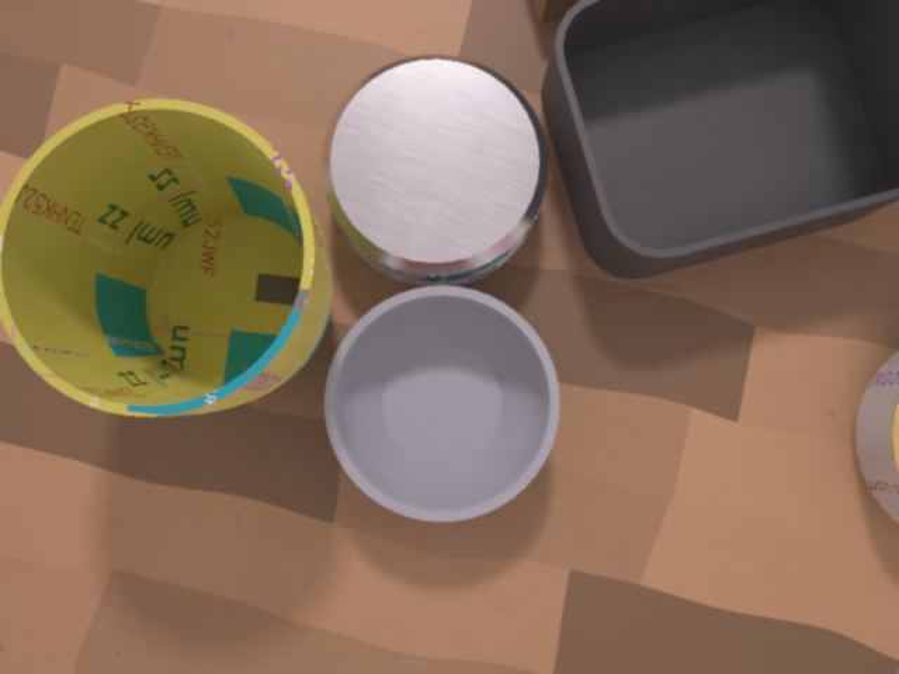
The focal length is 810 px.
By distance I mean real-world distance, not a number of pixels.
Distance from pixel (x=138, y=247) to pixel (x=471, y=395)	0.138 metres
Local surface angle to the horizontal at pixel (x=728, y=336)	0 degrees
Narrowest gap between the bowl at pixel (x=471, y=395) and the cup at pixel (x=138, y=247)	0.007 metres
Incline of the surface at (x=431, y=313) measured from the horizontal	60 degrees
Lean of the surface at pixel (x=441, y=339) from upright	53 degrees
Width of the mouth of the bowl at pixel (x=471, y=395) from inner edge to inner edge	0.077 metres
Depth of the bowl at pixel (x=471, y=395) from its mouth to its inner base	0.029 metres
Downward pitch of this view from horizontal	84 degrees
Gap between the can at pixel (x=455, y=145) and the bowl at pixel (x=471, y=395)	0.004 metres
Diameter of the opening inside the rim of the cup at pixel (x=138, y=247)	0.085 metres
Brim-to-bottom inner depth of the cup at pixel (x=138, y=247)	0.091 metres
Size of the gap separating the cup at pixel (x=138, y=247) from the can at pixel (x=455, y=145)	0.009 metres
